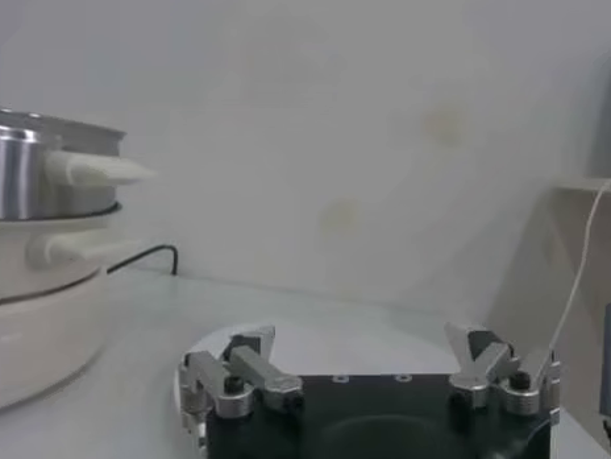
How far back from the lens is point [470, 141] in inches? 27.7 inches.
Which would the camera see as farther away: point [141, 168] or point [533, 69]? Point [533, 69].
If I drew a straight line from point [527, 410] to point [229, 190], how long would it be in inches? 25.1 inches.
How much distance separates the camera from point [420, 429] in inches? 5.3 inches.
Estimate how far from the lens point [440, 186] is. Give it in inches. 28.2 inches.
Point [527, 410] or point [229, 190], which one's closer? Point [527, 410].
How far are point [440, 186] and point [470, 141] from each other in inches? 3.5 inches.
